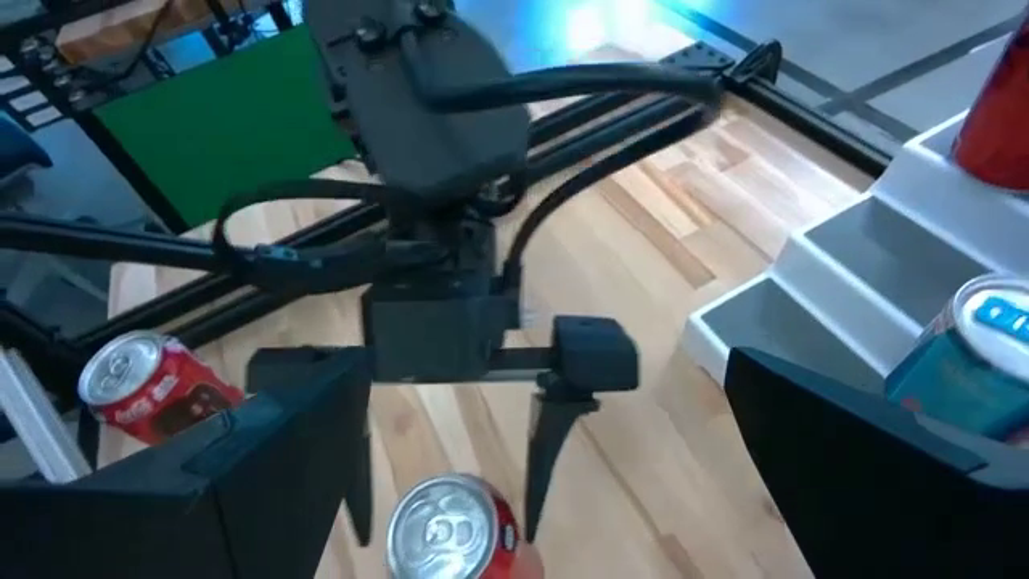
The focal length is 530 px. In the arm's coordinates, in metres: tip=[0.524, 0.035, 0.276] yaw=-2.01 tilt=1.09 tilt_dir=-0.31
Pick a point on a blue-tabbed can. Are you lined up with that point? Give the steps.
Blue-tabbed can: at (959, 380)
Going straight down, the gripper lands: below the image
Offset right in the image ~ 0.142 m
Offset up in the image ~ 0.051 m
Image right, in the arm's axes = (cos(yaw), sin(yaw)) = (cos(-2.01), sin(-2.01)) = (-0.425, -0.905)
Image up, in the arm's axes = (-sin(yaw), cos(yaw)) = (0.905, -0.425)
Move = offset right * image right + offset up * image up = 0.142 * (-0.425, -0.905) + 0.051 * (0.905, -0.425) = (-0.014, -0.150) m
Goal = tip + move = (0.524, 0.035) + (-0.014, -0.150) = (0.510, -0.115) m
Length of the move = sqrt((-0.014)**2 + (-0.150)**2) = 0.151 m
Lined up (within 0.02 m)? 0.151 >= 0.02, so no
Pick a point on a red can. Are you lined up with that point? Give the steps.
Red can: at (151, 391)
Going straight down, the gripper lands: below the image
Offset right in the image ~ -0.284 m
Offset up in the image ~ 0.110 m
Image right, in the arm's axes = (cos(yaw), sin(yaw)) = (cos(-2.01), sin(-2.01)) = (-0.425, -0.905)
Image up, in the arm's axes = (-sin(yaw), cos(yaw)) = (0.905, -0.425)
Move = offset right * image right + offset up * image up = -0.284 * (-0.425, -0.905) + 0.110 * (0.905, -0.425) = (0.220, 0.210) m
Goal = tip + move = (0.524, 0.035) + (0.220, 0.210) = (0.744, 0.245) m
Length of the move = sqrt(0.220**2 + 0.210**2) = 0.304 m
Lined up (within 0.02 m)? 0.304 >= 0.02, so no
